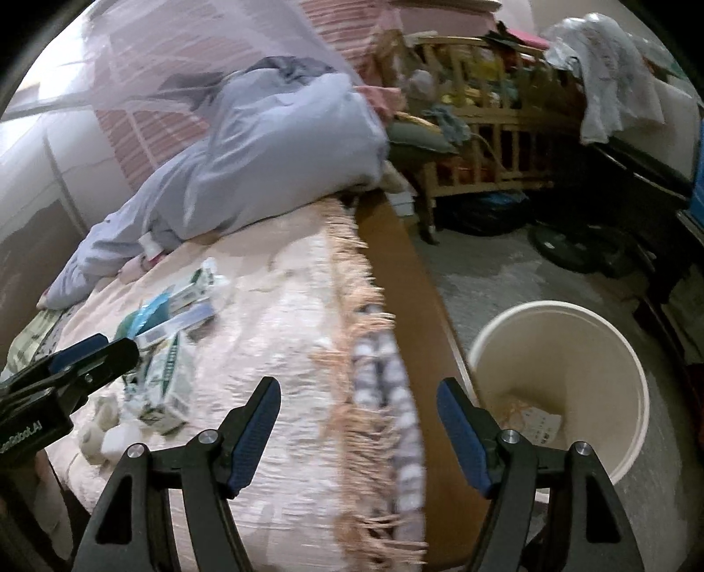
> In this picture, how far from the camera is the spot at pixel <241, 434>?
3.0 in.
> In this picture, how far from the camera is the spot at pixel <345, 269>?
11.2 in.
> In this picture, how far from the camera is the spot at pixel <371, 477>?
5.6 in.
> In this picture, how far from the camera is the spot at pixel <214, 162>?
13.6 in.
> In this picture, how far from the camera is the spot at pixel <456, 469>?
5.7 in.
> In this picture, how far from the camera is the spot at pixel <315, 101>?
12.3 in.
